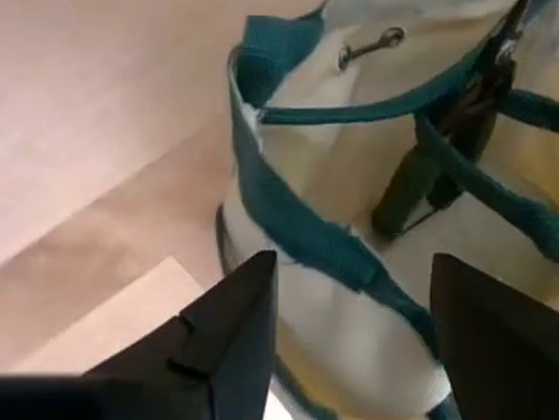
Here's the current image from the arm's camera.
<question>I'd like the distance from the camera to pixel (91,347). Use centimeters.</question>
<answer>about 26.1 centimetres</answer>
<question>how much further back is pixel (137,292) compared to pixel (552,362)
Use centimeters.</question>
<answer>about 19.6 centimetres</answer>
<question>Pixel (153,356) and pixel (153,177): how much farther off is the second one, in centimeters?</question>
<answer>about 16.6 centimetres</answer>
